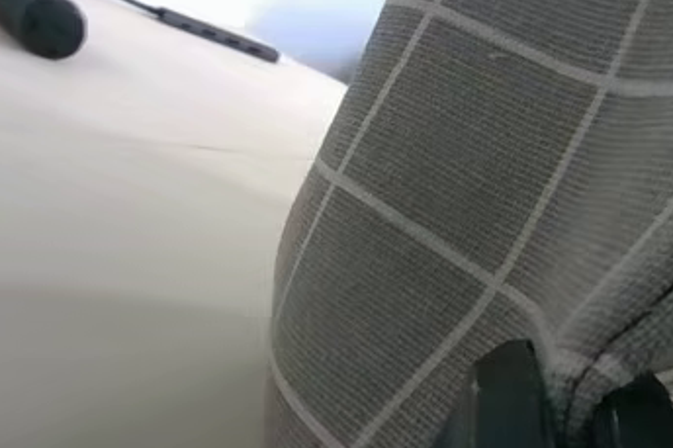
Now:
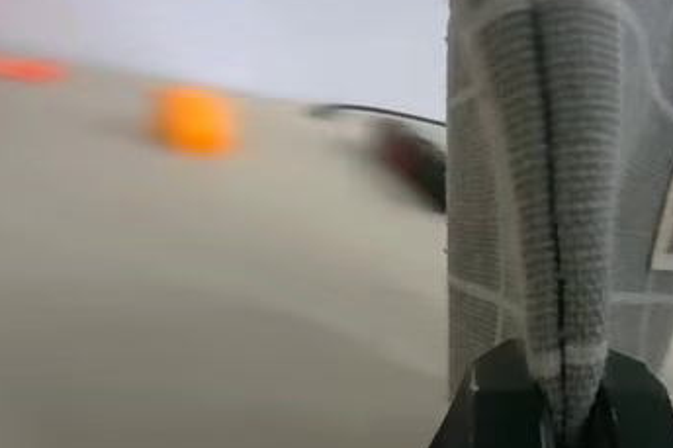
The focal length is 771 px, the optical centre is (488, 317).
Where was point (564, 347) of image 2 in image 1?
moved
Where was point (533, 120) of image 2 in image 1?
moved
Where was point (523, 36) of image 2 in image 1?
moved
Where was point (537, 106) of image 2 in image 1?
moved
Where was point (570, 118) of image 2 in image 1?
moved
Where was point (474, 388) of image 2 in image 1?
on the gripper
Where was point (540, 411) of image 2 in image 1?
on the gripper
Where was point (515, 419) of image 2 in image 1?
on the gripper
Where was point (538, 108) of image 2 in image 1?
moved
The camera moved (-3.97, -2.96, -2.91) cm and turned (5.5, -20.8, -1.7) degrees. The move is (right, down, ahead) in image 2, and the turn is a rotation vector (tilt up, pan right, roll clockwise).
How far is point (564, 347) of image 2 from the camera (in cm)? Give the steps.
Match in image 1: it moved, so can't triangulate
Depth: about 7.3 cm
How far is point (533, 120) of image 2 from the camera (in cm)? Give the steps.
Match in image 1: it moved, so can't triangulate
Depth: about 7.0 cm
